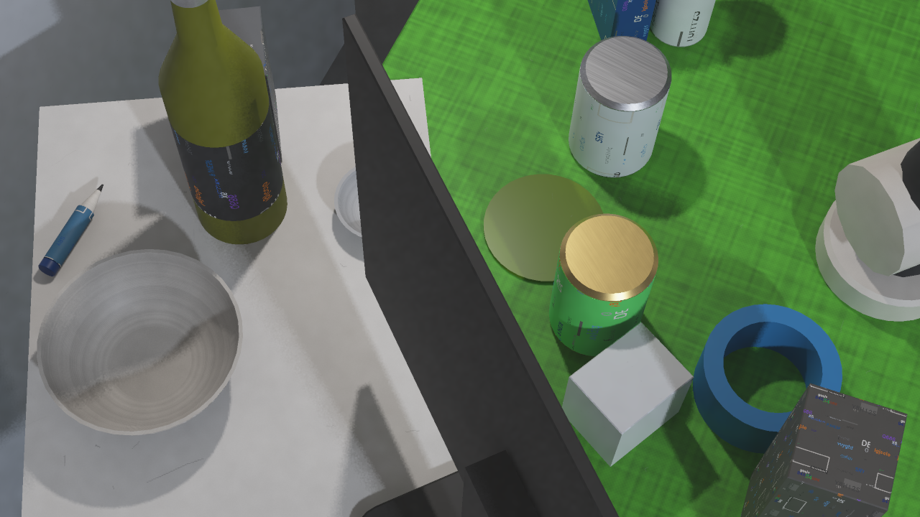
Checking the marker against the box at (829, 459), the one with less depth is the box.
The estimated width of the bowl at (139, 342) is 15.5 centimetres.
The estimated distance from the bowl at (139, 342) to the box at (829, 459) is 54.1 centimetres.
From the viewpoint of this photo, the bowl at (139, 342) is 108.3 centimetres away.
